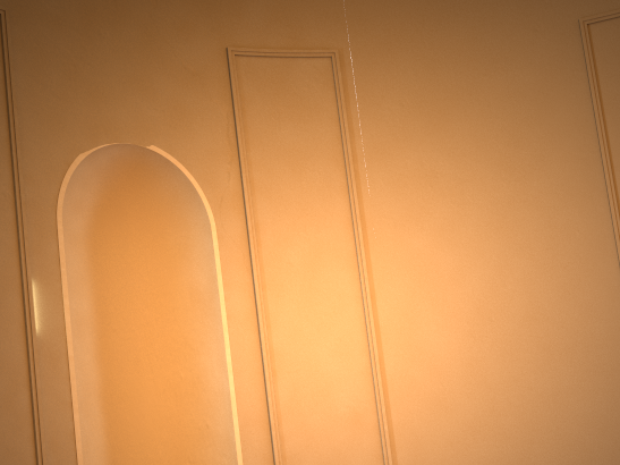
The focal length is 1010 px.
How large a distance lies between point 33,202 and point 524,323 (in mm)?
2916

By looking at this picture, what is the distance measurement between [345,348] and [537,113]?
6.24 ft

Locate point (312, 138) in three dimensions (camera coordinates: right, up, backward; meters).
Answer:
(0.01, 0.56, -6.20)

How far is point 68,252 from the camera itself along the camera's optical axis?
569cm

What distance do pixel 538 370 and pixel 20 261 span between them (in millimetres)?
3036

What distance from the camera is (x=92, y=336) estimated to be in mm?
5696

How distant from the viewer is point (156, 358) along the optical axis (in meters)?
5.84

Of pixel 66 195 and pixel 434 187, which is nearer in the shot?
pixel 66 195

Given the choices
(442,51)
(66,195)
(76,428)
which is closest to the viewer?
(76,428)

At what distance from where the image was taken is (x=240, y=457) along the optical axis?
549cm

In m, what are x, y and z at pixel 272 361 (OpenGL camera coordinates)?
(-0.22, -0.74, -5.73)

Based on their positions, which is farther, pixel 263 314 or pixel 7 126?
pixel 263 314

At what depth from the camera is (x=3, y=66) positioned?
5.30 m

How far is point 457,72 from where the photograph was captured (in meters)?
6.43

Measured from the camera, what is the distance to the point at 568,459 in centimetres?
582

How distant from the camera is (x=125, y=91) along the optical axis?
227 inches

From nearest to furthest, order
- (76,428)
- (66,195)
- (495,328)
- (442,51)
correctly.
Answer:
(76,428) < (66,195) < (495,328) < (442,51)

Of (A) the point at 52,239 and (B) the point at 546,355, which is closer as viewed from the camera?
(A) the point at 52,239

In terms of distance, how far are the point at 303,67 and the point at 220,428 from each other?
2269 mm

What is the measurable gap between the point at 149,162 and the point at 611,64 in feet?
9.42

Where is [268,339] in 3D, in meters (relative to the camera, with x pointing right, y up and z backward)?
(-0.24, -0.62, -5.76)

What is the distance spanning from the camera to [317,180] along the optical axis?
614cm

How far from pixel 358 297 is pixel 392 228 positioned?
1.60 ft
